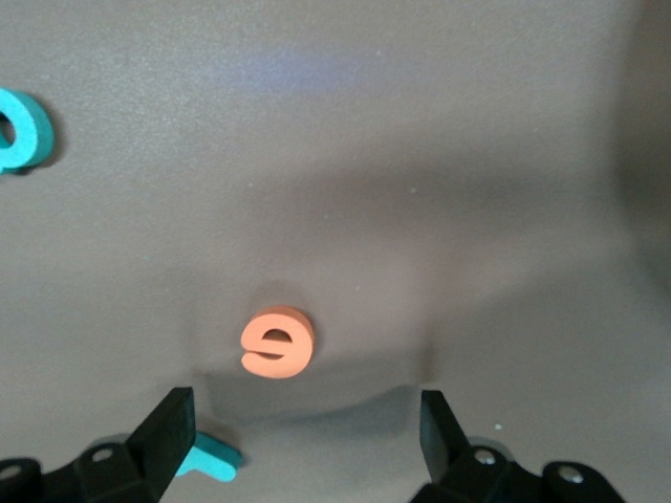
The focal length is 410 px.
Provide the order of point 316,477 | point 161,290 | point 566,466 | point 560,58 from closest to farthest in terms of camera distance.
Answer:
point 566,466
point 560,58
point 161,290
point 316,477

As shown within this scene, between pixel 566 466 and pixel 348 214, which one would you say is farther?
pixel 348 214

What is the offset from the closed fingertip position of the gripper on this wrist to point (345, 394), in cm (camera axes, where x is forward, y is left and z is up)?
(-0.8, -1.4, 0.5)

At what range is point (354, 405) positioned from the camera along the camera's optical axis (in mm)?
157

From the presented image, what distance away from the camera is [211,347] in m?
0.151

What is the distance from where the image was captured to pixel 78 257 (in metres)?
0.142

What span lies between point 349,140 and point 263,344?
0.076 meters

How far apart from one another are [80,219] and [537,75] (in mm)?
158

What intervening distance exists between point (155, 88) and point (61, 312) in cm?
8.9

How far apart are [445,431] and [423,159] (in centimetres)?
8.4

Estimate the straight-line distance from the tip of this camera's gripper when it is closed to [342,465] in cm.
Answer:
3.0

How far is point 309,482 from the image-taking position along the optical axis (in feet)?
0.550

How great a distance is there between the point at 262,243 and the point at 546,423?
130 mm

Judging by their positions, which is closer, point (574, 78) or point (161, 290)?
point (574, 78)

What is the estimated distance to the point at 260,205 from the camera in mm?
137

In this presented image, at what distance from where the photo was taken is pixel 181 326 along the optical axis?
149 millimetres

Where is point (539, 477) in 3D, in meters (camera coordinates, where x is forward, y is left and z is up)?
(0.103, -0.052, -0.057)

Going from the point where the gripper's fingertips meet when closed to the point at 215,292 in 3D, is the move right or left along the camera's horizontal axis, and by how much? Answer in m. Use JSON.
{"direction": "left", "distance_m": 0.033}

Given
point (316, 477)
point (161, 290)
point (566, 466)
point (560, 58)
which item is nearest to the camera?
point (566, 466)

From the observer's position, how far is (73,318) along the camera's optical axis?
14.9 centimetres

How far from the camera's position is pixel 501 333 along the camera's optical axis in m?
0.148

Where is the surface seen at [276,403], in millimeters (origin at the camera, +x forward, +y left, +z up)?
(158, 24, -59)

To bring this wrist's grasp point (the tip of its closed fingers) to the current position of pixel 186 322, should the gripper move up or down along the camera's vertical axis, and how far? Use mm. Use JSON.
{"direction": "up", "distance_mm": 34}

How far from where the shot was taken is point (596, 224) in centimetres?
13.7

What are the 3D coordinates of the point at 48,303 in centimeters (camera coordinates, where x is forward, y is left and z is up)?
(14.7, 10.6, -1.8)

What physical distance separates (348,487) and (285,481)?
26 mm

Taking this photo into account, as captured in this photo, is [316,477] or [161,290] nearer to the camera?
[161,290]
